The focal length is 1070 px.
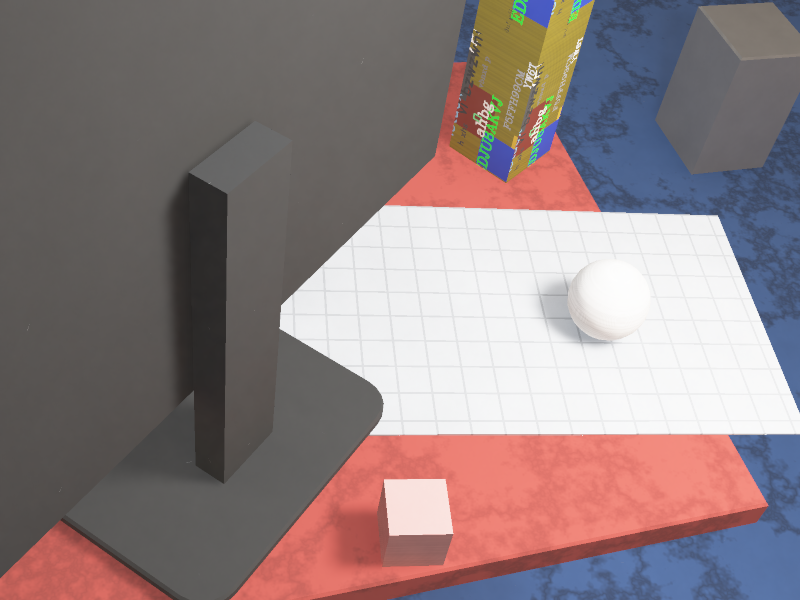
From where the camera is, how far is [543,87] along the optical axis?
941mm

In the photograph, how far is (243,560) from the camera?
700 millimetres

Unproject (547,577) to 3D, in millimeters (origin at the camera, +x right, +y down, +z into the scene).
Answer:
(222, 418, 1614)

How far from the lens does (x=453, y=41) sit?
78.0 cm

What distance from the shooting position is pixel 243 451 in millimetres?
738

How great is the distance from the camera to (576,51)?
0.953 meters

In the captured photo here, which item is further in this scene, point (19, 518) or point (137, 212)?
point (19, 518)

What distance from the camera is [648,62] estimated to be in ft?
8.451

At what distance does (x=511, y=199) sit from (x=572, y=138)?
1.402 m

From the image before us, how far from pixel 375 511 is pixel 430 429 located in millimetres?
83

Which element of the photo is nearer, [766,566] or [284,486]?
[284,486]

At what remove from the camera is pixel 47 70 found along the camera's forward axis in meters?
0.418

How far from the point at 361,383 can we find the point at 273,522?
136mm

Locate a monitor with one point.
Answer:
(191,261)

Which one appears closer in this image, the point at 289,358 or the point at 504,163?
the point at 289,358

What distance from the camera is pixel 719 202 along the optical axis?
88.88 inches

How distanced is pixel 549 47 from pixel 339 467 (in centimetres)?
39.8

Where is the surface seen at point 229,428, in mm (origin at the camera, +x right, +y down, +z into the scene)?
(-111, 83, 694)
